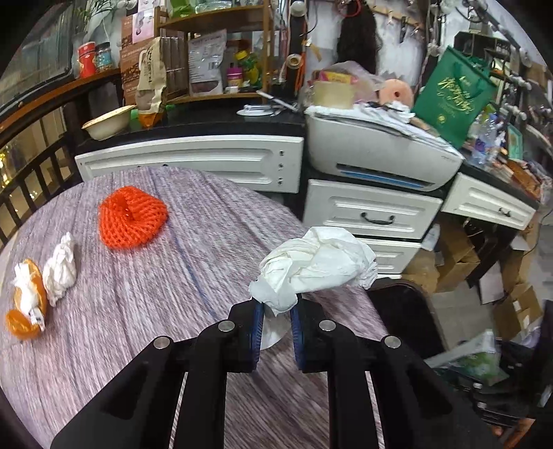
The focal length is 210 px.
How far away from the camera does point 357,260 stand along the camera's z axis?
11.9cm

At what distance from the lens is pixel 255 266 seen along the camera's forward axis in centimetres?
19.8

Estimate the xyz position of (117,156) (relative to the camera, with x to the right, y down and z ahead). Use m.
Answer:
(-0.469, -0.221, 0.463)

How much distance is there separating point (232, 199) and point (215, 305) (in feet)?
0.48

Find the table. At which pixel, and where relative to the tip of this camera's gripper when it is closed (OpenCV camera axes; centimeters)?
[138, 311], offset (-12.6, 3.7, 2.2)

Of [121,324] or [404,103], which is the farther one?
[404,103]

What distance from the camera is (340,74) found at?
17.70 inches

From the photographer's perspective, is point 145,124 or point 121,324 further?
point 145,124

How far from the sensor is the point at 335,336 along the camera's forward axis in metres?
0.07

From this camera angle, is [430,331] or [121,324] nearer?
[121,324]

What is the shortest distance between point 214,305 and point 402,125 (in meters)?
0.50

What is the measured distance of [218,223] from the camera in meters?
0.24

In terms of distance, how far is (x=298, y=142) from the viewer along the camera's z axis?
43.5 centimetres

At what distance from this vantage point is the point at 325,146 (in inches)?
16.70

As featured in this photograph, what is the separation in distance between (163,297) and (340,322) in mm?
158

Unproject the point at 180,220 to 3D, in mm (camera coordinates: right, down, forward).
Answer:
(-118, -14, 240)

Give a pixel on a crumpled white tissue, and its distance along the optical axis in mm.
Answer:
(316,266), 116 mm

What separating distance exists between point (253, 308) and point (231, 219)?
16.5 centimetres

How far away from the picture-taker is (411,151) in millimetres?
380
